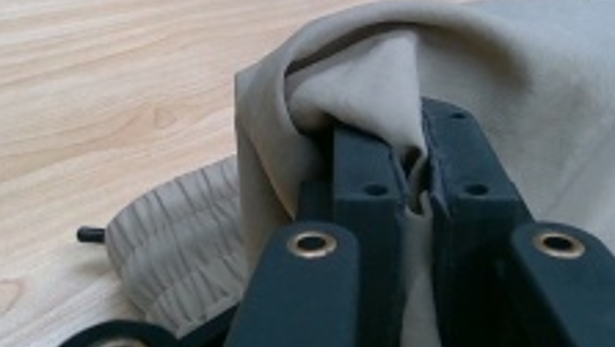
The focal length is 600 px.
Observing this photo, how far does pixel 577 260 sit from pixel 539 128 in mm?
73

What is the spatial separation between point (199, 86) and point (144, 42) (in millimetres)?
47

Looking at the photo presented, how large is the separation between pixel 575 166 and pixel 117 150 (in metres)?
0.21

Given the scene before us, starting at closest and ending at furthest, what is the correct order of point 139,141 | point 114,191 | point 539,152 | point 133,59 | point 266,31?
1. point 539,152
2. point 114,191
3. point 139,141
4. point 133,59
5. point 266,31

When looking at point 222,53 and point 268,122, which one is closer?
point 268,122

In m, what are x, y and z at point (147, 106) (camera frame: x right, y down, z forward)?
(-0.081, -0.035, 0.309)

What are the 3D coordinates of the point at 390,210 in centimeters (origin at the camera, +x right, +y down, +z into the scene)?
(1.1, 0.5, 8.0)

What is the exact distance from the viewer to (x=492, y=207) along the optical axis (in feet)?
0.26

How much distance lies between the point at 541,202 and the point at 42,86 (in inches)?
10.00

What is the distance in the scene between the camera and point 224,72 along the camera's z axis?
0.34 meters

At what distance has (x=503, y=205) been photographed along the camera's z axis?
0.08m

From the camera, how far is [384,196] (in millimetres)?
80

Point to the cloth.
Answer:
(610, 117)

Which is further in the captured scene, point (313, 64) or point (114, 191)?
point (114, 191)

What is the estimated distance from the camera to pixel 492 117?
0.425 feet

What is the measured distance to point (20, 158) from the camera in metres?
0.27

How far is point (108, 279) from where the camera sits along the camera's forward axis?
0.24 metres

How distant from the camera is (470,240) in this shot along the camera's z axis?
0.264 ft
